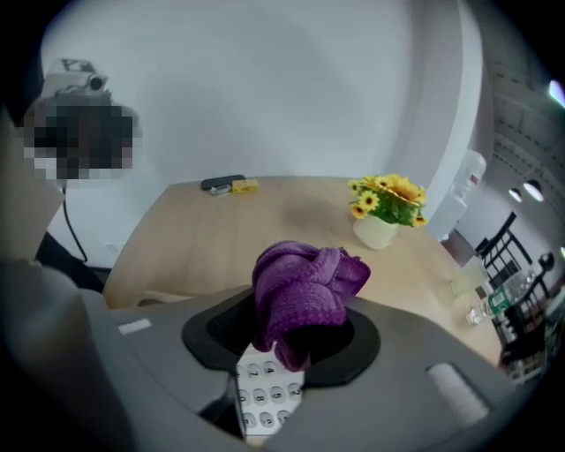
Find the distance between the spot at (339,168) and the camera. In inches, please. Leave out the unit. 25
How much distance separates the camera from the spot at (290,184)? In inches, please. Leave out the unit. 20
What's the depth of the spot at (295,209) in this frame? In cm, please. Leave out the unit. 39
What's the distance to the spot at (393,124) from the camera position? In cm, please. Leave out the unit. 50
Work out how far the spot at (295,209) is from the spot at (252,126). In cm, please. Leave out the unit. 35
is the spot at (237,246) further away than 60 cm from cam No.
